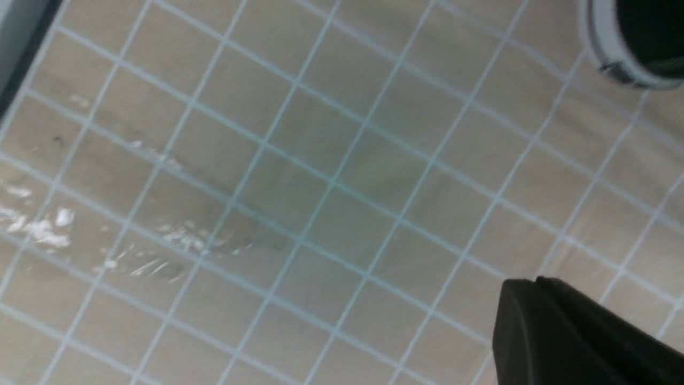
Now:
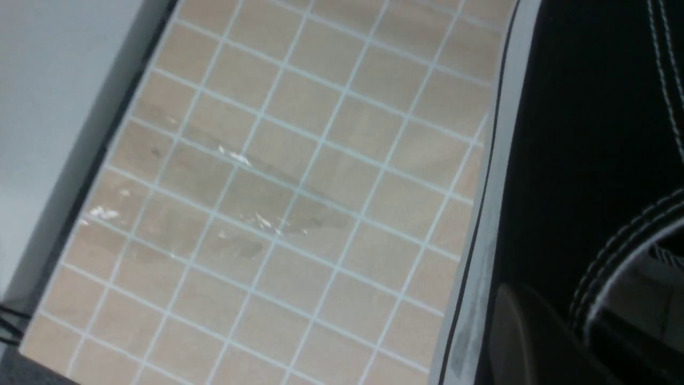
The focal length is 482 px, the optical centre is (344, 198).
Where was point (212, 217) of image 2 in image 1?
[125, 229]
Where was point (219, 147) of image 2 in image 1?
[138, 141]
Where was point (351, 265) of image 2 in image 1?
[287, 290]
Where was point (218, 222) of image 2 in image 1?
[133, 235]
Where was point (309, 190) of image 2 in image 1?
[245, 204]
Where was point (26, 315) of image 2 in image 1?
out of view
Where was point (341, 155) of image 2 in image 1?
[284, 168]
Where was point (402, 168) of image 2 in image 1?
[351, 188]
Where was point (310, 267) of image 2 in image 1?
[241, 290]
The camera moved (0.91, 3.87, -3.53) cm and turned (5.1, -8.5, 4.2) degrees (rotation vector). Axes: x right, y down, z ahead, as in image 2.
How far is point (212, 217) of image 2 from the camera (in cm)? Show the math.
Match in image 1: (125, 229)
Lens distortion: small
Without the rotation = (125, 229) rotated by (-5.1, 8.5, -4.2) degrees = (209, 282)
Disparity in y = 282 - 217 = 65 px
Pixels from centre = 282 - 198 = 84 px
Depth = (focal length * move down - pixels from centre * move ahead) / disparity = (482 * 3.87 - 84 * (-3.53)) / 65 = (1865.34 - (-296.52)) / 65 = 2161.86 / 65 = 33.3 cm
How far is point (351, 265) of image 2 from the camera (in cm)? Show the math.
Match in image 1: (287, 290)
Lens distortion: small
Without the rotation = (287, 290) rotated by (-5.1, 8.5, -4.2) degrees = (367, 336)
Disparity in y = 336 - 265 = 71 px
Pixels from centre = 336 - 198 = 138 px
Depth = (focal length * move down - pixels from centre * move ahead) / disparity = (482 * 3.87 - 138 * (-3.53)) / 71 = (1865.34 - (-487.14)) / 71 = 2352.48 / 71 = 33.1 cm
